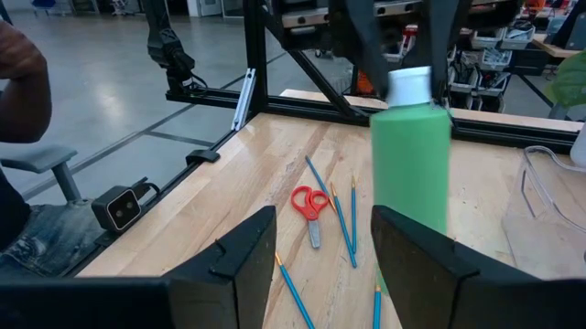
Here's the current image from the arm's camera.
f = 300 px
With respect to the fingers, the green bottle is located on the right.
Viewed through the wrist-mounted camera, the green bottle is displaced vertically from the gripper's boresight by 0.6 in up.
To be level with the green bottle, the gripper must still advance 3.1 in.
